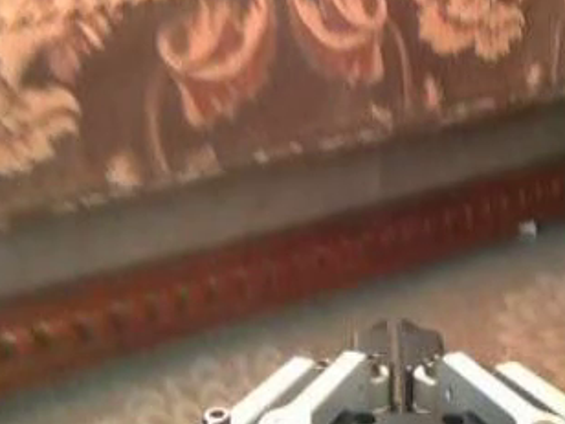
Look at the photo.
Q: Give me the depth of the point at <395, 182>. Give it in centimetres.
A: Approx. 90.8 cm.
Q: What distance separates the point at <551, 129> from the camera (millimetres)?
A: Approx. 996 mm.
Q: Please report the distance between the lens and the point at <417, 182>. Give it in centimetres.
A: Approx. 92.4 cm.
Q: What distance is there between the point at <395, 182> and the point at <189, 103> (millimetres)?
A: Approx. 362 mm.
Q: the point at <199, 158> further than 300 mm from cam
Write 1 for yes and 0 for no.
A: 1
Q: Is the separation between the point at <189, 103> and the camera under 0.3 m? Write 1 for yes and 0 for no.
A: 0
